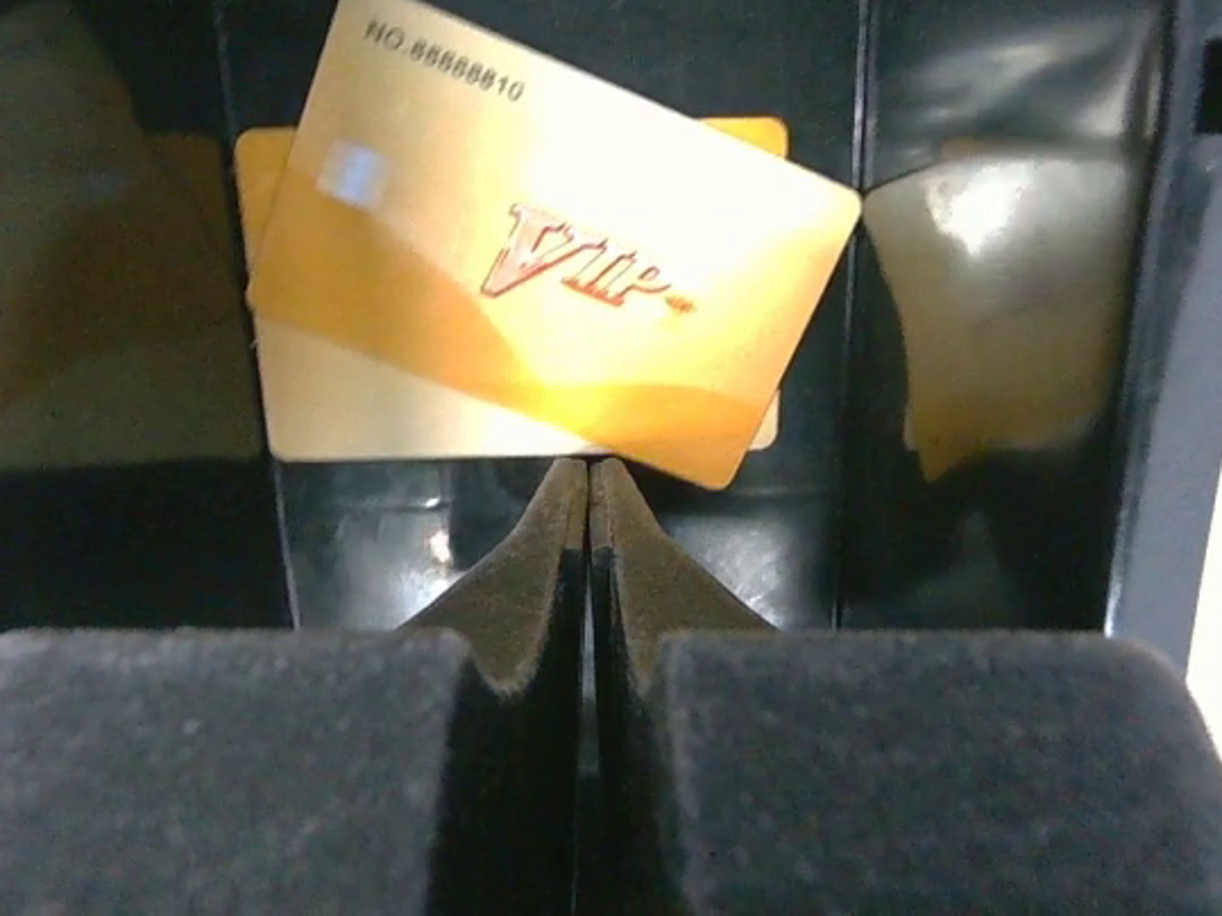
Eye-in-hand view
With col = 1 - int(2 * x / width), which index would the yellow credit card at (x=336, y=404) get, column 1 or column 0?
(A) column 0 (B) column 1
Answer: (B)
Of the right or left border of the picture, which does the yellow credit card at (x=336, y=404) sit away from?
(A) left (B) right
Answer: (B)
